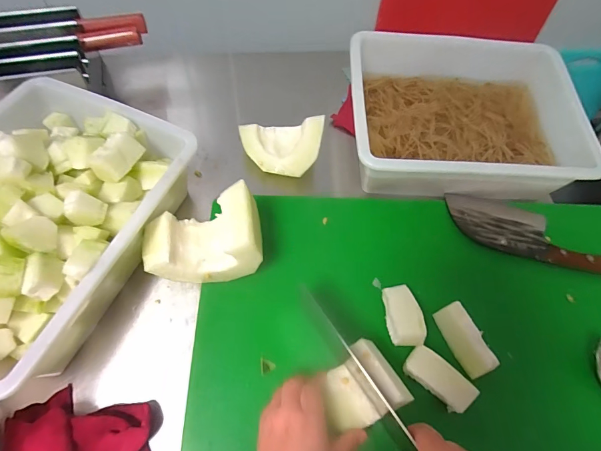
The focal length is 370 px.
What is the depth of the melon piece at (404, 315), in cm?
47.0
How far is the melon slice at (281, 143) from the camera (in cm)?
61.7
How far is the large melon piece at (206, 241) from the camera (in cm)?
47.1
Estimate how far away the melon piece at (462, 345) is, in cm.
47.1
